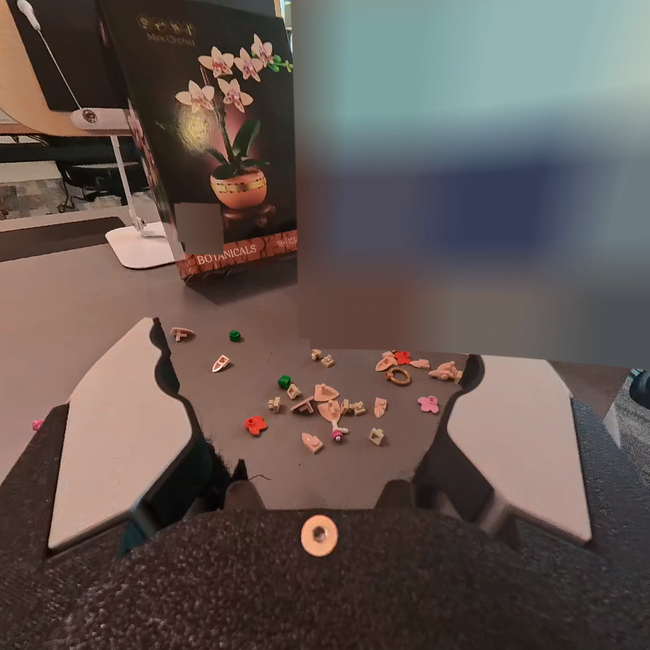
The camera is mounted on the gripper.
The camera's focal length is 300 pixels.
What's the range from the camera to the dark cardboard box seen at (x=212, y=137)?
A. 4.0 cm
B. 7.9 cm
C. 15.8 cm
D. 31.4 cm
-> D.
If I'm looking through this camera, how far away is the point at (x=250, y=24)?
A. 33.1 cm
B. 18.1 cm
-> A.
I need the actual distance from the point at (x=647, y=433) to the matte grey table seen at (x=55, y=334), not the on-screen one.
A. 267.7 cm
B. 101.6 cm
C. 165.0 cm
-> C.
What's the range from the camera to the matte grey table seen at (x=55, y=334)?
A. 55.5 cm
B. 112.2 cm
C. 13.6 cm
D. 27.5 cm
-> D.
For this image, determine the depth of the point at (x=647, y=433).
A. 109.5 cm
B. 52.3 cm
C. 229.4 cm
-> A.
